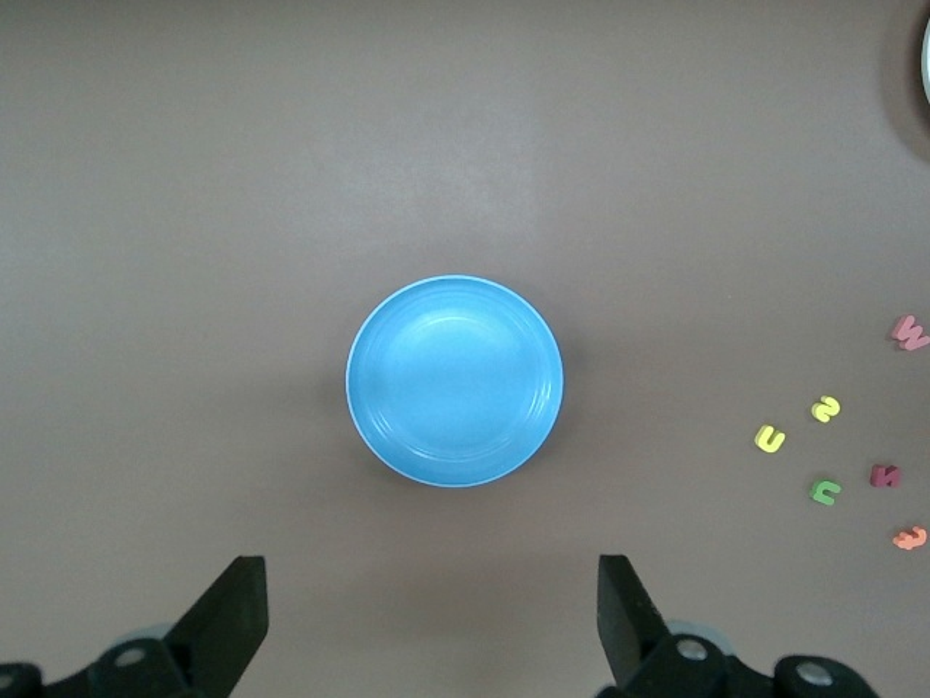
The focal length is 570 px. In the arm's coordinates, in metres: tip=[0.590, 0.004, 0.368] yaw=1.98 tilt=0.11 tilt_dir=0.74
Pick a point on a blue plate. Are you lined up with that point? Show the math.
Blue plate: at (454, 371)
Going straight down, the gripper lands at: (444, 348)
Offset right in the image ≈ 0.008 m
Offset up in the image ≈ -0.021 m
Image right, in the arm's axes = (cos(yaw), sin(yaw)) = (cos(1.98), sin(1.98)) = (-0.398, 0.917)
Image up, in the arm's axes = (-sin(yaw), cos(yaw)) = (-0.917, -0.398)
Move = offset right × image right + offset up × image up = 0.008 × (-0.398, 0.917) + (-0.021) × (-0.917, -0.398) = (0.016, 0.016) m
Target = tip + move = (0.590, 0.004) + (0.016, 0.016) = (0.606, 0.020) m
Distance to move = √(0.016² + 0.016²) = 0.023 m
Lined up (within 0.02 m)? 0.023 ≥ 0.02, so no
